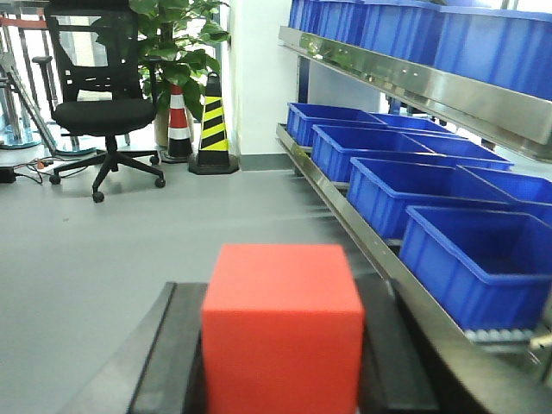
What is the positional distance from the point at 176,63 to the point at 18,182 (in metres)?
1.195

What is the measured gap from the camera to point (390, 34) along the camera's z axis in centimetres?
127.5

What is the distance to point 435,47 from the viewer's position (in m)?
1.174

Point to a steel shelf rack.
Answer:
(406, 85)

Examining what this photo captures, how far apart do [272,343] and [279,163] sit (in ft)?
9.037

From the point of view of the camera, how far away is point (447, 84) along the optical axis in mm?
1010

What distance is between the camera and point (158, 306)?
9.5 cm

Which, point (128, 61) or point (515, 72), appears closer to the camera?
point (515, 72)

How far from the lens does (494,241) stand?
137.9 centimetres

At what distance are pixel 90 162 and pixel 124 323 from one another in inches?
53.72

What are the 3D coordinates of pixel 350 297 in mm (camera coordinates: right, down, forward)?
(15, 22, 87)

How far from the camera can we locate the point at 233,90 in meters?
2.976

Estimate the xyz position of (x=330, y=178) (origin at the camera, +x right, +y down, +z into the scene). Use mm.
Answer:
(232, -60, 1802)

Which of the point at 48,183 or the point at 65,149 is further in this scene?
the point at 65,149

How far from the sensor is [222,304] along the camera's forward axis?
0.083 metres

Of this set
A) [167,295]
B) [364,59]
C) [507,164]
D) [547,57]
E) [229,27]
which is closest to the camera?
[167,295]

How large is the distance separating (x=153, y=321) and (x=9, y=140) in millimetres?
3600

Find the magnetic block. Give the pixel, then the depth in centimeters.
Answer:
(284, 332), 8.4 centimeters

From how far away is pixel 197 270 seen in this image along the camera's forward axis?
5.855ft
